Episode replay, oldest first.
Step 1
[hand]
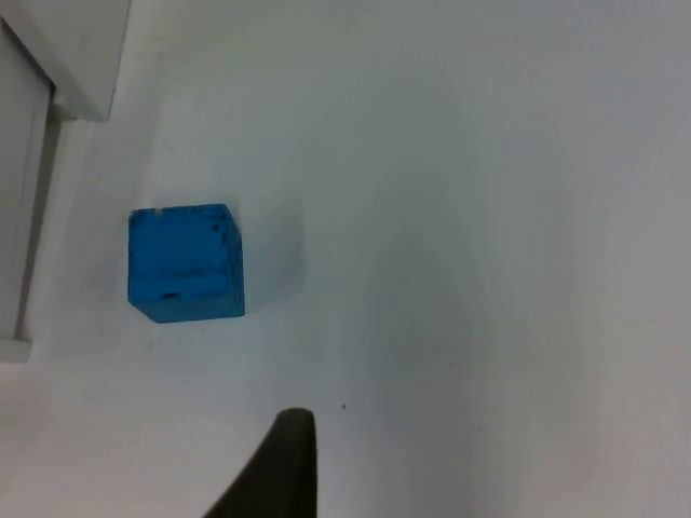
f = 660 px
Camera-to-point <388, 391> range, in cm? Approx. 35.9 cm
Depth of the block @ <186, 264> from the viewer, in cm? Approx. 33.0 cm
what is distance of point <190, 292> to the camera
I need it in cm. Approx. 32.7 cm
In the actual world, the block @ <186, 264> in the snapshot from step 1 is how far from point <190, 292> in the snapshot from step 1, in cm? Approx. 1.5 cm
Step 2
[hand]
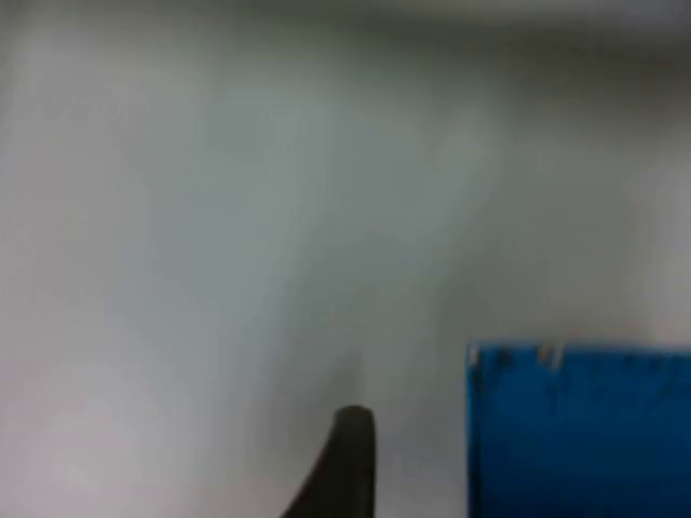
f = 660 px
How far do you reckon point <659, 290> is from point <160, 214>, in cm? Approx. 16.0 cm
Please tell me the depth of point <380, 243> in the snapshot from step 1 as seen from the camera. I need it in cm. Approx. 38.5 cm
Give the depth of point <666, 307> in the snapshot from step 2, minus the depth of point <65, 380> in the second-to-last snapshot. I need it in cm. -17.1 cm
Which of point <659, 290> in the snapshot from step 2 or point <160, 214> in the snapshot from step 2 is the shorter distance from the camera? Point <659, 290> in the snapshot from step 2
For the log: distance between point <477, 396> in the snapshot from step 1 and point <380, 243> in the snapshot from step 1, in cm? Approx. 10.3 cm
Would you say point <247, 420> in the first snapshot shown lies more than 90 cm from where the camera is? No
